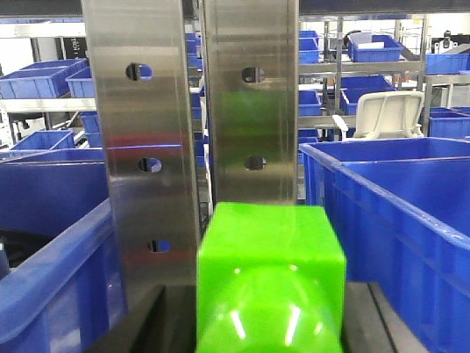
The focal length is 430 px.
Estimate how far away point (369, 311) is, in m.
0.098
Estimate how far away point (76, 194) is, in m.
0.625
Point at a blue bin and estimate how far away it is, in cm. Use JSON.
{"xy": [444, 239], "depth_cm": 27.8}
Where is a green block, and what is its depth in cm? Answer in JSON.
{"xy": [273, 252], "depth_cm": 9.3}
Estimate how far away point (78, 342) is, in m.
0.268
